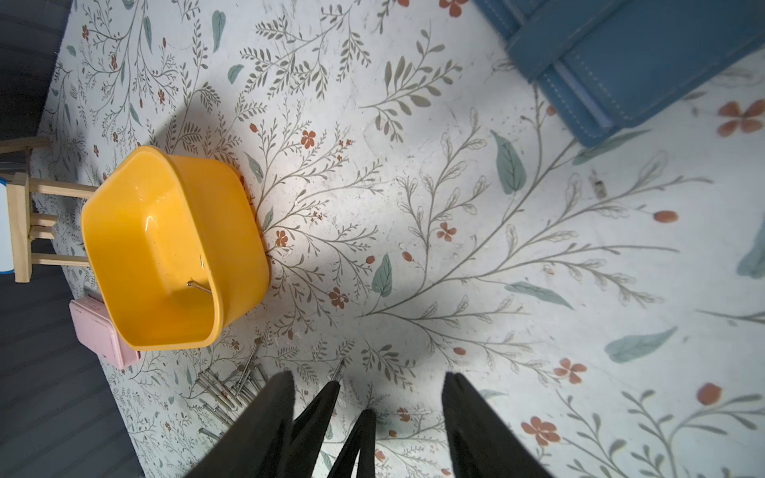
What distance is the dark blue stitched case at (642, 62) from the camera at, in centimeters? Roughly is fine. Write numbers in words.
Eleven centimetres.
What planar nudge makes the fingers point straight at the dark blue stitched case at (642, 62), in centimeters? Roughly is fine. Write numbers in words.
Right eleven centimetres, up ten centimetres.
Relative to the hand, does the box at (166, 247) fall on the left or right?
Left.
From the tips of the fingers, how far forward along the approach axis is the box at (166, 247), in centimeters? Roughly is fine. Write numbers in words.
Twenty-five centimetres.
